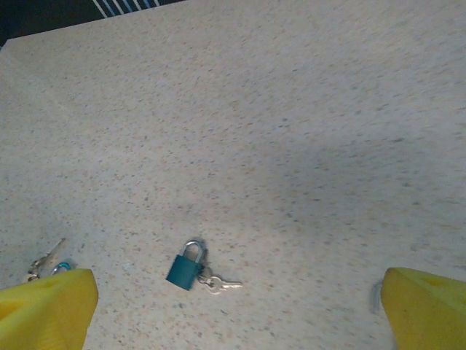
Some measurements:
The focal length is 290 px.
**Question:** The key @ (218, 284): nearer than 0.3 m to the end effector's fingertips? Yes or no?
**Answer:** Yes

